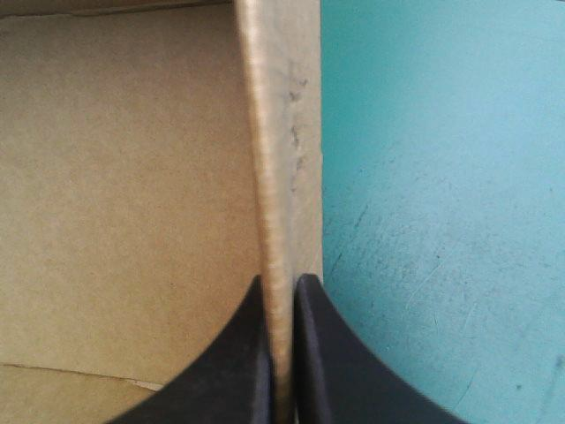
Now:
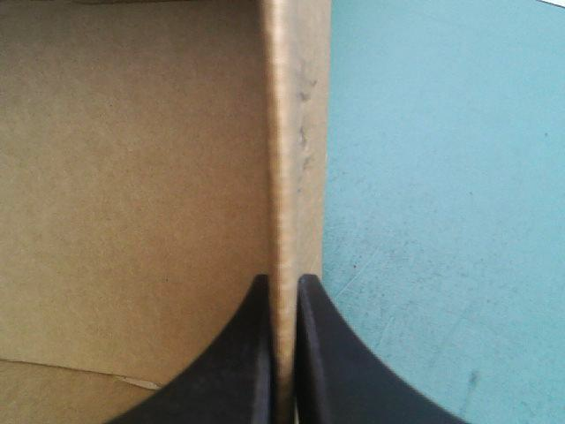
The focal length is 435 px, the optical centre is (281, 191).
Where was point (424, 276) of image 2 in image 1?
[506, 266]
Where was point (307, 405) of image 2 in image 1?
on the gripper
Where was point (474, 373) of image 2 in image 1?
[560, 357]
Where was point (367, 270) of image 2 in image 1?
[450, 261]
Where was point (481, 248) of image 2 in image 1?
[564, 240]
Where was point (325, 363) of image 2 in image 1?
on the gripper
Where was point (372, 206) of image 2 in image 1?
[453, 203]
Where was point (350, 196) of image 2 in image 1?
[431, 195]
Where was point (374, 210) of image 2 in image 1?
[455, 207]
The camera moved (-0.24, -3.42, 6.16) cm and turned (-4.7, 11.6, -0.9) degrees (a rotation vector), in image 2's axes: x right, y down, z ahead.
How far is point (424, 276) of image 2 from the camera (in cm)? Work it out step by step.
Same point in image 1: (506, 266)
Lens distortion: small
Corrected for the turn = (506, 266) rotated by (4.7, -11.6, 0.9) degrees = (401, 228)
Shift in y = 228 − 276 = -48 px
Pixels from centre = 228 − 191 = 37 px
Depth = (focal length × move down − pixels from centre × move ahead) / shift = (435 × (-3.42) − 37 × 6.16) / (-48) = (-1487.7 − 227.92) / (-48) = -1715.62 / (-48) = 35.7 cm
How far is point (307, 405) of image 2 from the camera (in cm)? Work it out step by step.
Same point in image 1: it moves with the camera, so can't triangulate
Estimated depth ≈ 7.6 cm
